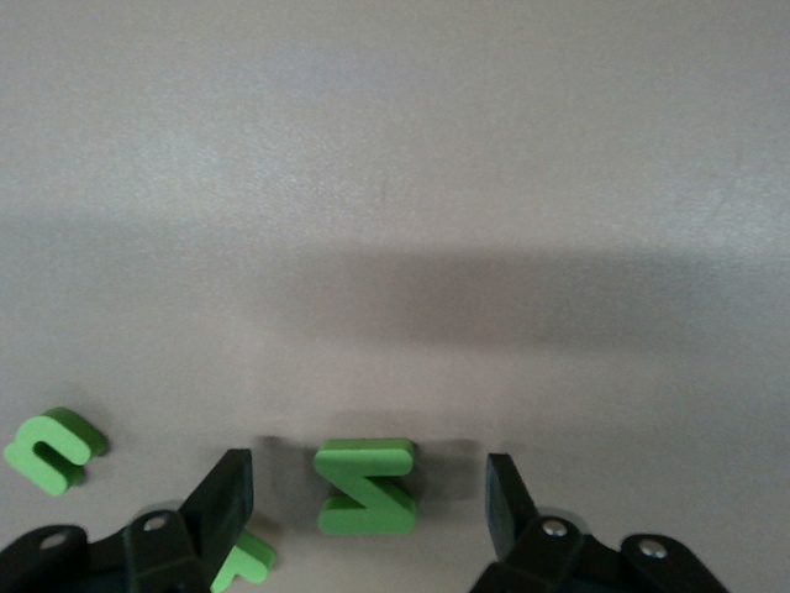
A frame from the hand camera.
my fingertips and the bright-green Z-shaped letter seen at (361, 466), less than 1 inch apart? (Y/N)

Y

